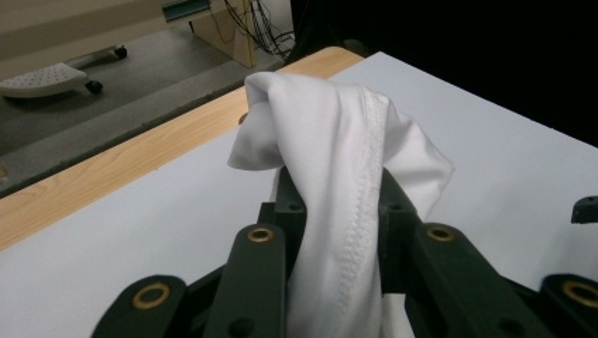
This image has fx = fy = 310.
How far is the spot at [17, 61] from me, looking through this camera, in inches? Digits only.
39
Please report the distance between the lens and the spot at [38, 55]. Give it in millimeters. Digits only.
1026
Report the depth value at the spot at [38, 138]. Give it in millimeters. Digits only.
1290
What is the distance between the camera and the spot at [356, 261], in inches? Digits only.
3
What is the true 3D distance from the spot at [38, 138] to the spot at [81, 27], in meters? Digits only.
0.55
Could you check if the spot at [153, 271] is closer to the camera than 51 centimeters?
Yes.
